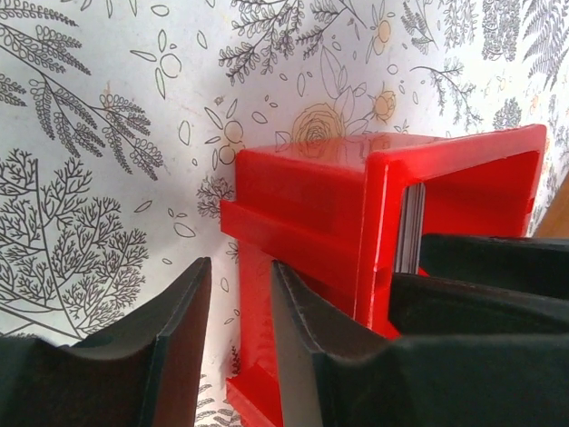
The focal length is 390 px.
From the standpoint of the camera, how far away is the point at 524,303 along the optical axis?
4.34 inches

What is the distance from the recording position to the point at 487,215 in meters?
0.192

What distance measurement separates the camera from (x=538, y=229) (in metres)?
0.483

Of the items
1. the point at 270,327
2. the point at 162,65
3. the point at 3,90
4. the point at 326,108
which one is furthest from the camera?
the point at 326,108

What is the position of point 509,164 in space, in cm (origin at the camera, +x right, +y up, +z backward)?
(9.8, 2.1, -18.0)

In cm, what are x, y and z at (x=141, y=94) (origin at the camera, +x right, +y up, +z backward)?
(-4.9, 4.1, -12.9)

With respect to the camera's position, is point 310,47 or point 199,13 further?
point 310,47

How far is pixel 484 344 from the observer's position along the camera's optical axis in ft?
0.114

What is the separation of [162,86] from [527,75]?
336 millimetres

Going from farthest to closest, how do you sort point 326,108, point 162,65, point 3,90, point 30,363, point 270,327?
point 326,108 → point 270,327 → point 162,65 → point 3,90 → point 30,363

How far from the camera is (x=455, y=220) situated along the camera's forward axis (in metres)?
0.206

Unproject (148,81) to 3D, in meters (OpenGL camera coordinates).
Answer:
(-0.047, 0.045, -0.130)

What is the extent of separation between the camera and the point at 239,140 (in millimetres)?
162

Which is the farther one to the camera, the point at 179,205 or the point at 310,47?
the point at 310,47

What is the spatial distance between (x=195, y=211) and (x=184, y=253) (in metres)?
0.018

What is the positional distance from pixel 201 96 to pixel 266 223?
0.054 m

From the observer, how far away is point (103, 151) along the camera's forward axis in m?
0.125

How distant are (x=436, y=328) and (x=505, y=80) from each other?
274 mm

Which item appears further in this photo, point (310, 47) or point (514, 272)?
point (310, 47)

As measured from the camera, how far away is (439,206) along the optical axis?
21.1 centimetres

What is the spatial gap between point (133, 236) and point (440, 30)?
217 mm

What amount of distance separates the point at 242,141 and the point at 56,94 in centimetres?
7.3

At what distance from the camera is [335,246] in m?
0.120
